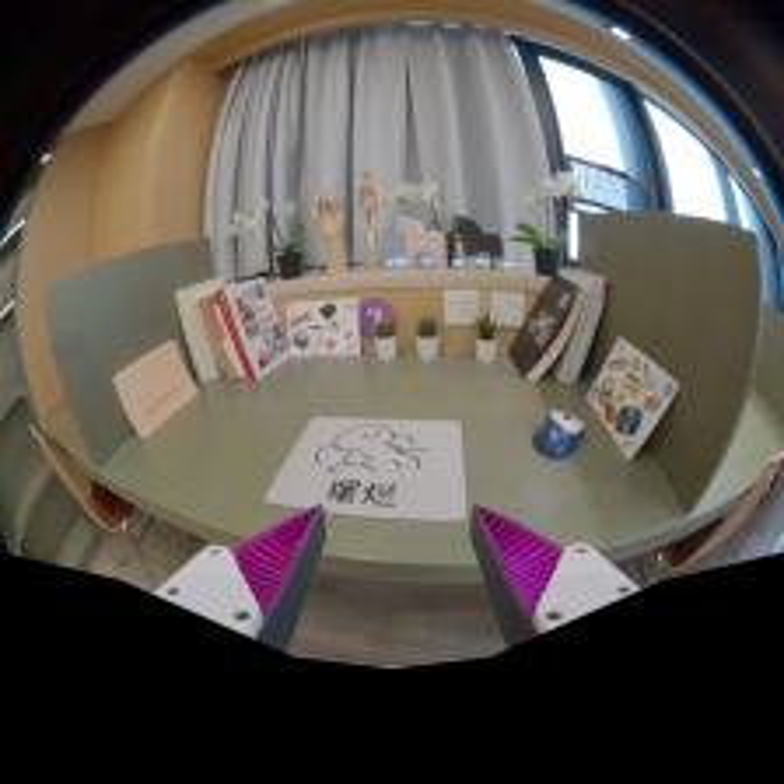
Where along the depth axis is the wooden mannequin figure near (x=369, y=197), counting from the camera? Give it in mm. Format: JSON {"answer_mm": 789}
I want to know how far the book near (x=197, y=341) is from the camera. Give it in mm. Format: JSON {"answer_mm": 679}
